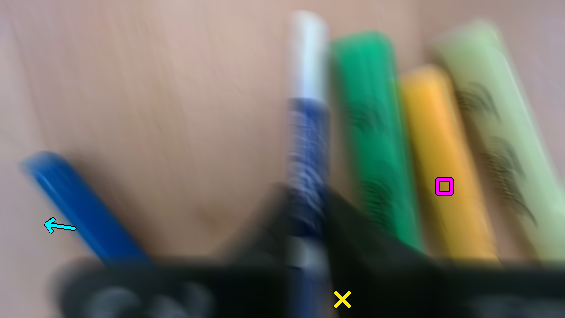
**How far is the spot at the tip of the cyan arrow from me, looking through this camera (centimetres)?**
Around 9.4 centimeters.

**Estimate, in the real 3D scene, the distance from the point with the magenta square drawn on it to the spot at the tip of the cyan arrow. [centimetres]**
Around 13.1 centimeters.

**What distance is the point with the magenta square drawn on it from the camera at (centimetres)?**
Around 9.2 centimeters.

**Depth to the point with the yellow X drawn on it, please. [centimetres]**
Around 7.5 centimeters.

